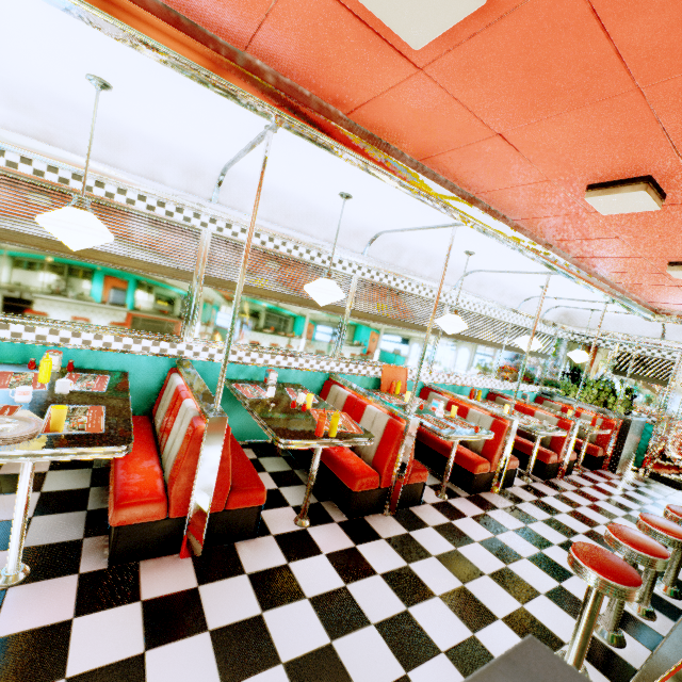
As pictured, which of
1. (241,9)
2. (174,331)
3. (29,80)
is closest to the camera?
(241,9)

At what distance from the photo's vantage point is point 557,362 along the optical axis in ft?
27.6

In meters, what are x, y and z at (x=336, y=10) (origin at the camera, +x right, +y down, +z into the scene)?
(-0.02, -1.37, 1.41)

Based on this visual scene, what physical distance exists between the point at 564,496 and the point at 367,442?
13.3 feet

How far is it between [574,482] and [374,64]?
6.91m

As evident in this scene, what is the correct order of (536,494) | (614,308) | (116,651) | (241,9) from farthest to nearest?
1. (614,308)
2. (536,494)
3. (116,651)
4. (241,9)

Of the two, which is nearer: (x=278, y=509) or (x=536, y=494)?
(x=278, y=509)

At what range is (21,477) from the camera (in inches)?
78.2

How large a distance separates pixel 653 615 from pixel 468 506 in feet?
5.67

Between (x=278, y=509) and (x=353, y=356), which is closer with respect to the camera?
(x=278, y=509)

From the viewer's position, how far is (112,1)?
4.85 feet

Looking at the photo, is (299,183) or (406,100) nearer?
(406,100)

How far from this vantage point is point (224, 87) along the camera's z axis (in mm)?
1798

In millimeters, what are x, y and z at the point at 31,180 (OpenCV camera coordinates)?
(-2574, -1334, 2836)

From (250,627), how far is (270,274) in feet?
10.7

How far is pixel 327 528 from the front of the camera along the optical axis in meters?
3.20

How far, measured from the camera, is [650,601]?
3199 millimetres

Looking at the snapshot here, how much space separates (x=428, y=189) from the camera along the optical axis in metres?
2.63

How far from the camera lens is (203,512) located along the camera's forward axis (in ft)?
8.18

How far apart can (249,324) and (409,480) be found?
102 inches

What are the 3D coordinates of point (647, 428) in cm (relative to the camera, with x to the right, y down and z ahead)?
(655, 188, 729)

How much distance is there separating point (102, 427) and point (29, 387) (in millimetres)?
678

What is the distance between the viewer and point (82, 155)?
2926 mm
